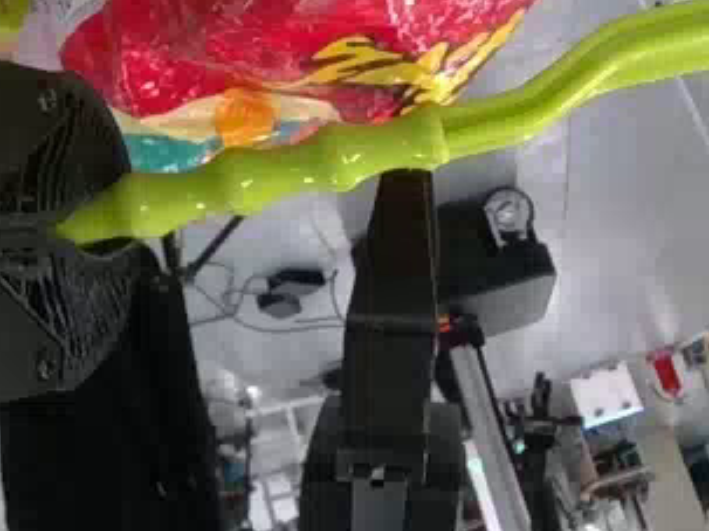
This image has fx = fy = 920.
Query: what depth is the spot at pixel (639,38) at
(in centimeters) Number only.
Result: 17.3
Query: Find the distance between the spot at pixel (661,29) and the camera. (in centimeters) Number only.
Result: 17.3
Query: In this picture, how far from the camera is the spot at pixel (160,218)? (in centimeters) Number only.
Result: 16.7
Query: What's the range from the camera to the spot at pixel (321,8)? (in centimeters) Number only.
Result: 20.7
Query: How long would a straight line from the spot at pixel (661,29) to the spot at pixel (639,38) be? (in centimeters) Number only.
Result: 0.5
